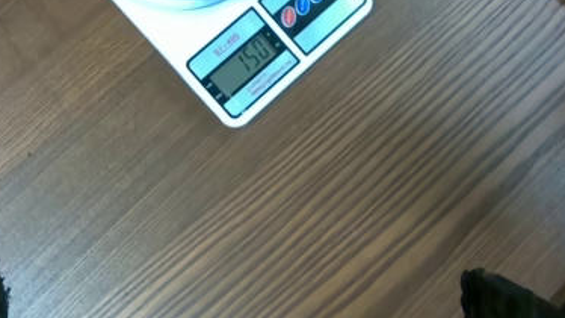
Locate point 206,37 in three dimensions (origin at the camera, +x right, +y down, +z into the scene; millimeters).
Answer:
(-56, -89, 352)

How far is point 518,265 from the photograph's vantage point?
39.0cm

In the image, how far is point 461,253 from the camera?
386 mm

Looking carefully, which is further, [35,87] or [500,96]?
[500,96]

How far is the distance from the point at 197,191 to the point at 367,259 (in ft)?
0.448

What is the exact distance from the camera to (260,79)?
14.13 inches

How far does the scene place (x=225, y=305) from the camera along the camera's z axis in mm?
362

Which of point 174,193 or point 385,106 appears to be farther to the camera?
point 385,106

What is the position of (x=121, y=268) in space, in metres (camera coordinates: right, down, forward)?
(-0.117, 0.079, 0.355)

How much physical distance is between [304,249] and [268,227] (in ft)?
0.102

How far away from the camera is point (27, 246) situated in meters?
0.348

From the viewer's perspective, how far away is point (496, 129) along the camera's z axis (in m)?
0.397

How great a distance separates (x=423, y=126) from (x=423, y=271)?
0.109 meters

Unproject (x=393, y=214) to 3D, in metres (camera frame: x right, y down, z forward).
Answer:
(0.083, 0.041, 0.381)

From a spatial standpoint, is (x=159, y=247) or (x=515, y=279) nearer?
(x=159, y=247)

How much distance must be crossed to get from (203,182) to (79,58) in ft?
0.444

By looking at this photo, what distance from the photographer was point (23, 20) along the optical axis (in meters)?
0.360

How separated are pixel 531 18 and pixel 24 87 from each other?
40.7 cm

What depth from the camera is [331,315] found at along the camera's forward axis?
0.370 m

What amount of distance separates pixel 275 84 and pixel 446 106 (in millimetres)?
138

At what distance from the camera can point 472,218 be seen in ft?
1.275
